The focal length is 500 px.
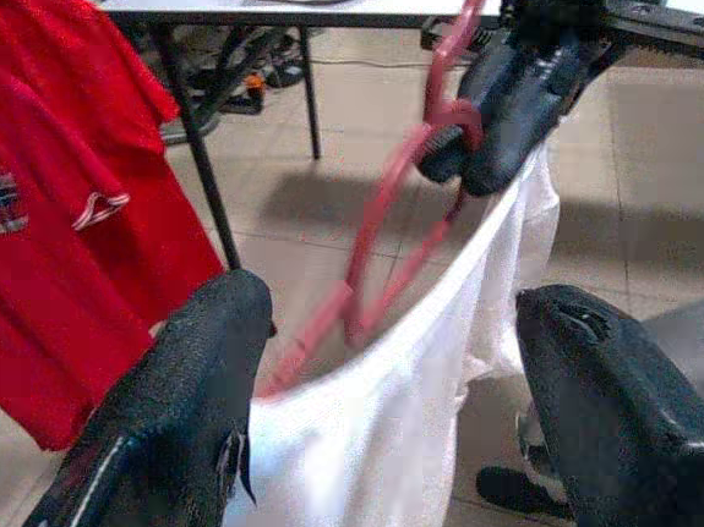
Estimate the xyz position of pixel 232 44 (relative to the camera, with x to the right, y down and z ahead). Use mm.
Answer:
(-206, -378, 856)

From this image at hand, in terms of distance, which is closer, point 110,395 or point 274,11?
point 110,395

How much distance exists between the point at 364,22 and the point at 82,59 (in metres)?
0.370

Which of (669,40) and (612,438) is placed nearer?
(612,438)

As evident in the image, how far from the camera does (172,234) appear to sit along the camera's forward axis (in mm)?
851

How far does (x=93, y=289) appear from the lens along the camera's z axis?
72.0cm

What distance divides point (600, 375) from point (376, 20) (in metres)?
0.690

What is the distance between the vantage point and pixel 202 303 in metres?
0.083

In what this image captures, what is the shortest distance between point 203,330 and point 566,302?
5.9 centimetres

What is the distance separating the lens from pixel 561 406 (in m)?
0.084

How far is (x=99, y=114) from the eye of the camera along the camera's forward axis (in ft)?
2.217

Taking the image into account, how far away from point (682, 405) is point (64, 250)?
2.424ft

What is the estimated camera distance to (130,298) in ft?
2.877

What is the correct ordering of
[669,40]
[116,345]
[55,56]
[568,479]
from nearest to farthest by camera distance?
[568,479]
[669,40]
[55,56]
[116,345]

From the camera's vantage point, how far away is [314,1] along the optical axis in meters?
0.688

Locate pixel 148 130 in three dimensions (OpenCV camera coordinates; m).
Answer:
(-0.289, -0.190, 0.708)

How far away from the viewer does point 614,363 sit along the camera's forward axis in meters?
0.070

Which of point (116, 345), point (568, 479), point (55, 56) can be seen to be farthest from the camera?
point (116, 345)

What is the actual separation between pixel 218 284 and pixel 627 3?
18.5cm

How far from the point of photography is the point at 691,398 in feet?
0.212

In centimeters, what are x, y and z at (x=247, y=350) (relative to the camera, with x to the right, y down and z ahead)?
(-1.8, 1.5, 8.5)
